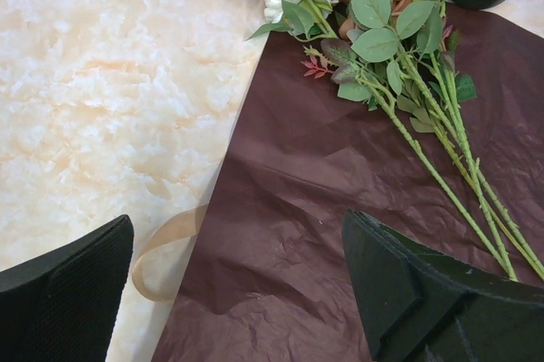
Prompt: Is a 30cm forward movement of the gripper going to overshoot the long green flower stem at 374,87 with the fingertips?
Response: Yep.

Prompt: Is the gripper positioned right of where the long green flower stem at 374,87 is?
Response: Nope.

